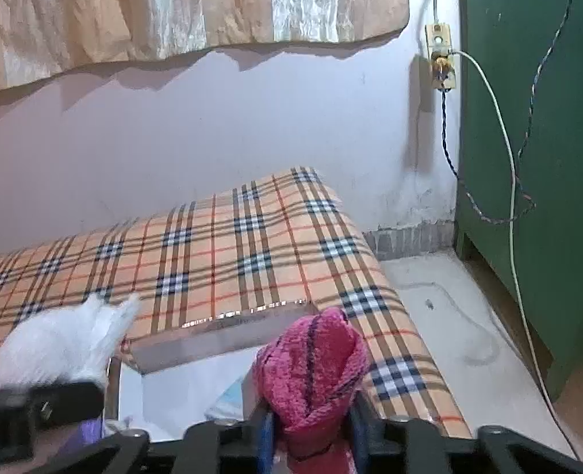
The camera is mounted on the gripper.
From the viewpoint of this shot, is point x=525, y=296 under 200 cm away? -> yes
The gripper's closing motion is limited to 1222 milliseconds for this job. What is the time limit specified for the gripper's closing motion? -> 1222 milliseconds
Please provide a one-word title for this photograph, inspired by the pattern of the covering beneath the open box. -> Plaid
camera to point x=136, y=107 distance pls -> 94.2 cm
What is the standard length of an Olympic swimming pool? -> An Olympic swimming pool is 50 metres long.
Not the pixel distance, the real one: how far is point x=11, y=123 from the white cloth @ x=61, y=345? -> 101.9 cm
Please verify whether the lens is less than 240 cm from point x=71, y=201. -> yes
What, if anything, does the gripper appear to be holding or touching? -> The gripper appears to be holding a crumpled pink item with dark markings.
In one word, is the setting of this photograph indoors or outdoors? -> Indoors
